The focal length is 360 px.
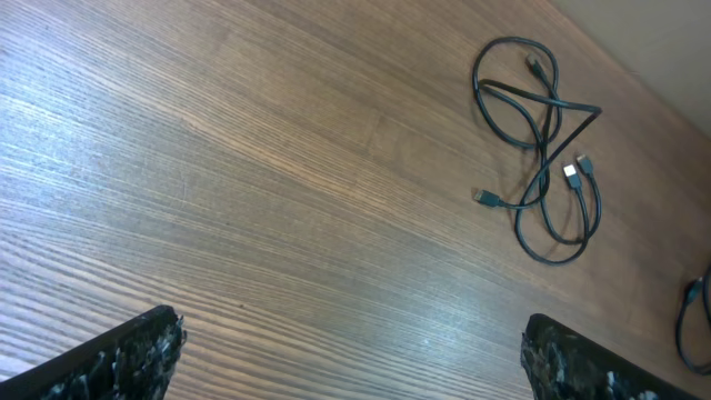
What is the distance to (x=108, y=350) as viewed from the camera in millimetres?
68

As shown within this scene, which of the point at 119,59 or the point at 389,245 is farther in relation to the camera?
the point at 389,245

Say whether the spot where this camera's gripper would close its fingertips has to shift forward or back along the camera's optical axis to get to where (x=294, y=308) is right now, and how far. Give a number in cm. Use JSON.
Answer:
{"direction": "forward", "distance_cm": 23.4}

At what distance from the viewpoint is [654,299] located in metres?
0.554

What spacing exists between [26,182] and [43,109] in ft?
0.182

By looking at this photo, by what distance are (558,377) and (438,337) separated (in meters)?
0.329

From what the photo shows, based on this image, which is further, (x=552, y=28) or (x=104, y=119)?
(x=552, y=28)

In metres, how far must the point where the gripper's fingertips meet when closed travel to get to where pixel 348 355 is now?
0.276

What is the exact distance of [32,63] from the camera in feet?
0.863

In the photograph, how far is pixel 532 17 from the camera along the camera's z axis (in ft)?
1.594

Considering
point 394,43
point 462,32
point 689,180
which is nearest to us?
point 394,43

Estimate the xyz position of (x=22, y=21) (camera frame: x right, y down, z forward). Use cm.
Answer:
(-24.5, -13.2, 26.3)

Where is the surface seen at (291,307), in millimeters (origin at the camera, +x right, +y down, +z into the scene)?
(-59, 97, 328)

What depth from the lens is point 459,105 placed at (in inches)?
16.67

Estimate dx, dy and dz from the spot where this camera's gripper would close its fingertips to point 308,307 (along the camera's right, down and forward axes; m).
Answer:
(-0.044, 0.065, 0.239)

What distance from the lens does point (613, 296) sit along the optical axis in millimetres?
515

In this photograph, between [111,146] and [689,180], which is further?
[689,180]

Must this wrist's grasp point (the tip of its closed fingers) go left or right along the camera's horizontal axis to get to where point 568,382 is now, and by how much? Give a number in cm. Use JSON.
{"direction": "right", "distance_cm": 4.7}

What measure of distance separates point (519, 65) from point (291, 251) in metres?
0.380

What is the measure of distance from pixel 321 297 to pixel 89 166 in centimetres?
21.8

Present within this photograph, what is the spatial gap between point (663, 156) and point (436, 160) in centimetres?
46.2

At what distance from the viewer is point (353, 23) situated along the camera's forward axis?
374 mm

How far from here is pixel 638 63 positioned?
1.836 feet

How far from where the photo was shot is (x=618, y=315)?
51.5 cm

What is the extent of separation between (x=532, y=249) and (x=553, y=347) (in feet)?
1.359

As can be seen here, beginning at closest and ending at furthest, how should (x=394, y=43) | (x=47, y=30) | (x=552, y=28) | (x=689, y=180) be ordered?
1. (x=47, y=30)
2. (x=394, y=43)
3. (x=552, y=28)
4. (x=689, y=180)

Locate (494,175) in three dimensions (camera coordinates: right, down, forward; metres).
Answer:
(0.168, -0.031, 0.438)
